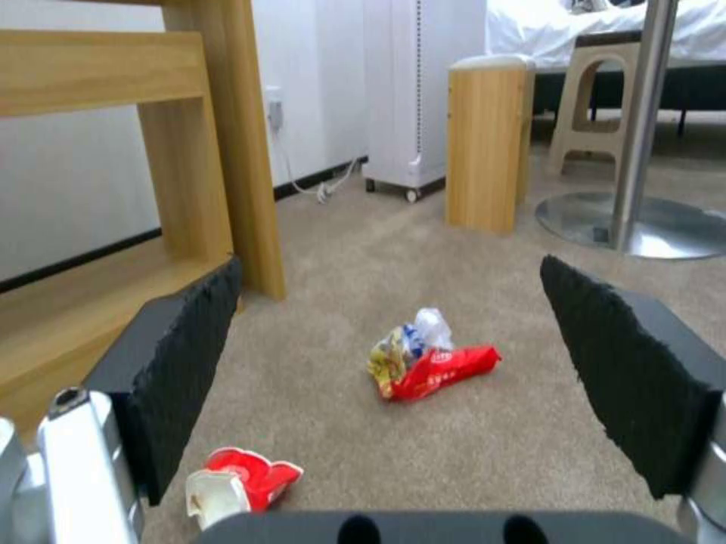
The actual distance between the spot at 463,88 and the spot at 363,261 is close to 522 mm.
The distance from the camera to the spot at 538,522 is 48 mm.
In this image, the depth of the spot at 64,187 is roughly 1091 mm.
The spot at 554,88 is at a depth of 2180 mm.
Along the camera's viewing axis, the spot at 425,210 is 1420 mm out.
